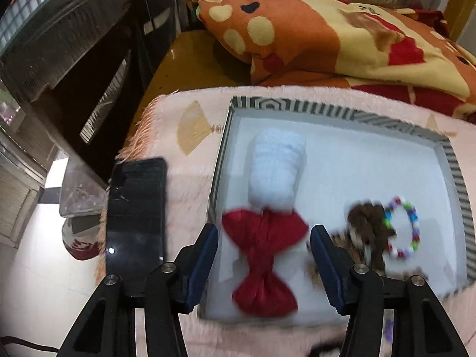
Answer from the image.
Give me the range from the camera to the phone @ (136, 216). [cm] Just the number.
18.0
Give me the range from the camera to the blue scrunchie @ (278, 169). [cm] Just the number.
17.3
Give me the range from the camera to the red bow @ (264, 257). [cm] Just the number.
15.8
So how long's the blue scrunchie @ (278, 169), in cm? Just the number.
7.4
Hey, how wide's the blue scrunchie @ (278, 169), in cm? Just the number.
4.4
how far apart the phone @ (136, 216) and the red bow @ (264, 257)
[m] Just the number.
0.136
